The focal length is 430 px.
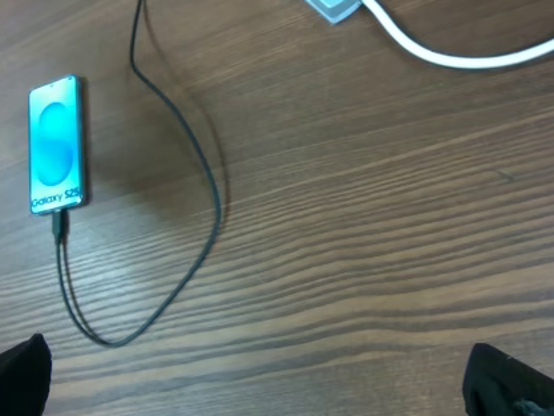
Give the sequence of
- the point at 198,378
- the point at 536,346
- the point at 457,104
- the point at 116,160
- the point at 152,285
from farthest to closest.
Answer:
1. the point at 116,160
2. the point at 152,285
3. the point at 198,378
4. the point at 457,104
5. the point at 536,346

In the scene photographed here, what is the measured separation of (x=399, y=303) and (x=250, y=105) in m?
0.213

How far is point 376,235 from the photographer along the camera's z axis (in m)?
0.345

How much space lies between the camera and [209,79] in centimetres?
41.3

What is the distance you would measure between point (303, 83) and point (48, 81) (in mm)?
299

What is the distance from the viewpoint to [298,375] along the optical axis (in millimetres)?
344

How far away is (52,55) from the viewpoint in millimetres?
480

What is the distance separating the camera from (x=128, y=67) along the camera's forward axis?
44.4 cm

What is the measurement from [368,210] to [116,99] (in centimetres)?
28.3

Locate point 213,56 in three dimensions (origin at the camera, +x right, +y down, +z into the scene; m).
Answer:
(-0.062, -0.148, 0.417)

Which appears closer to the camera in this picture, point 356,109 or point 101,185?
point 356,109

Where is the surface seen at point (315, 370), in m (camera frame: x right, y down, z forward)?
(0.030, 0.127, 0.341)

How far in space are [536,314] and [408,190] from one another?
12.2 centimetres

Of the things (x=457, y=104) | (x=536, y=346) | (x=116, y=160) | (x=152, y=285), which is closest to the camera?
(x=536, y=346)

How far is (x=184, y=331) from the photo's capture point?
37.7cm

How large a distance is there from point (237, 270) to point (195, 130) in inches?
5.46

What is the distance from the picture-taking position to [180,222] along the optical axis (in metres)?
0.396

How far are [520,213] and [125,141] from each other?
1.162 feet

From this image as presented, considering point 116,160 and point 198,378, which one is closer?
point 198,378

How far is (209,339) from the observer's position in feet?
1.212

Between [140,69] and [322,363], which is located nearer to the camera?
[322,363]

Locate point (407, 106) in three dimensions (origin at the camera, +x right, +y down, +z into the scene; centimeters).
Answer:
(10.5, -8.2, 35.5)

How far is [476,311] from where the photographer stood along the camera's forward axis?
0.316 metres
